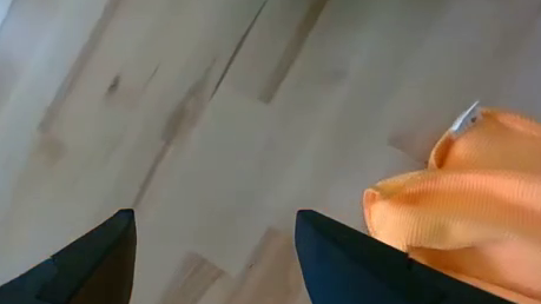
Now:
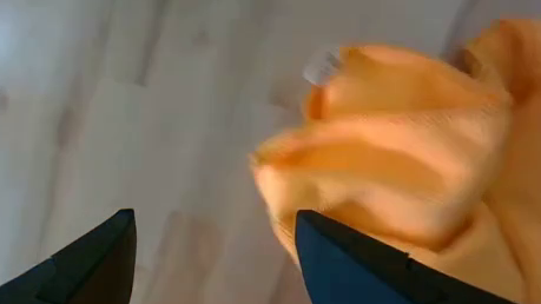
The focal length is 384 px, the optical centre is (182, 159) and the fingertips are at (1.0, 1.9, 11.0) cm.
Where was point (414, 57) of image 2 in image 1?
out of view
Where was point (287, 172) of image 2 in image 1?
[403, 210]
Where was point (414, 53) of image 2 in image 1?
out of view
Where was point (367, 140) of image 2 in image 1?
[495, 193]
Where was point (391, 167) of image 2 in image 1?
[519, 221]
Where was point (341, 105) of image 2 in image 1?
[469, 158]
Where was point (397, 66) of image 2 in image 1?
[529, 134]
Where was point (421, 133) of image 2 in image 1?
out of view
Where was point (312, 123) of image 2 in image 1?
[436, 169]
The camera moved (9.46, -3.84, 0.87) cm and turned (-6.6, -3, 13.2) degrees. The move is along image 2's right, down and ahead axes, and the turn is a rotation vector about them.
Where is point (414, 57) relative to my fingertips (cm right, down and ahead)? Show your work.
Same point in image 1: out of view, so can't triangulate
Estimated depth ≈ 20.3 cm
Right of the camera ≈ 12.4 cm
Down from the camera ≈ -5.5 cm
From the fingertips = (right, down, depth) - fingertips = (12.4, -5.5, 20.3) - (1.0, 1.9, 11.0) = (11.4, -7.4, 9.3) cm
Between the fingers? no
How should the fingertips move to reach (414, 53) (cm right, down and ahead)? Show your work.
Same point in image 1: out of view, so can't triangulate
Estimated depth ≈ 20.3 cm
Right of the camera ≈ 12.4 cm
Down from the camera ≈ -5.7 cm
From the fingertips = (right, down, depth) - fingertips = (12.4, -5.7, 20.3) - (1.0, 1.9, 11.0) = (11.4, -7.6, 9.3) cm
Between the fingers? no
